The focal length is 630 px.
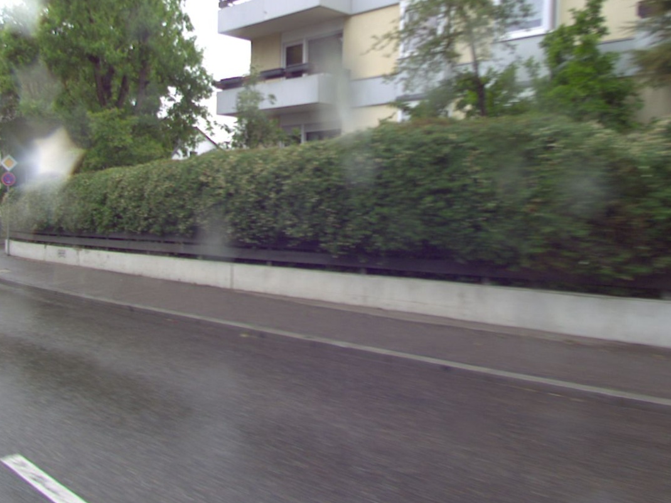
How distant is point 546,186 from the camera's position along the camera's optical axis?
277 inches

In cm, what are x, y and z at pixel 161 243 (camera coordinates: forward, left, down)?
(1285, 366, -17)

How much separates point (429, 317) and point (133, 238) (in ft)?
25.9

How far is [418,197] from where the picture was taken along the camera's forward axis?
26.5 ft

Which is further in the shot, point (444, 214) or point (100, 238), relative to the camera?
point (100, 238)

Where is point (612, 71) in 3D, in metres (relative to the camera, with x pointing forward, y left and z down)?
(12.40, -5.29, -3.38)

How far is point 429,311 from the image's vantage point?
28.1 feet

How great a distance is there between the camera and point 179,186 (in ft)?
39.9

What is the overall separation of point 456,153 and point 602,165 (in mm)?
1663

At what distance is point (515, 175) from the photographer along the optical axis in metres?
7.33

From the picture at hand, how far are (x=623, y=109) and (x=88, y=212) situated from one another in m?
12.1

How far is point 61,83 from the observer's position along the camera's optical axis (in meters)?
20.2

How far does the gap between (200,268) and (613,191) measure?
7.51 m

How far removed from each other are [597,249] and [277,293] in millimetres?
5164

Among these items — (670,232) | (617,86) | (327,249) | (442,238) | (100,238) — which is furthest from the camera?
(100,238)

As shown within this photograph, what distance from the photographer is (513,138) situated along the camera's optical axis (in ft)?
24.5

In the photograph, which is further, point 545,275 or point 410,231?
point 410,231

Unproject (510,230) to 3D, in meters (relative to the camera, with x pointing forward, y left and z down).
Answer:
(7.39, -1.99, -0.24)

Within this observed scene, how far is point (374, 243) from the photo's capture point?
28.9 ft

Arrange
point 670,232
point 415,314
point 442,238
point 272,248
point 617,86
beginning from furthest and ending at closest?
point 617,86
point 272,248
point 415,314
point 442,238
point 670,232

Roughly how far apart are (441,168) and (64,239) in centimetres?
1221

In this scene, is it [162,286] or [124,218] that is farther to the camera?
[124,218]

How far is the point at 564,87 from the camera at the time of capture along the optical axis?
12.8m
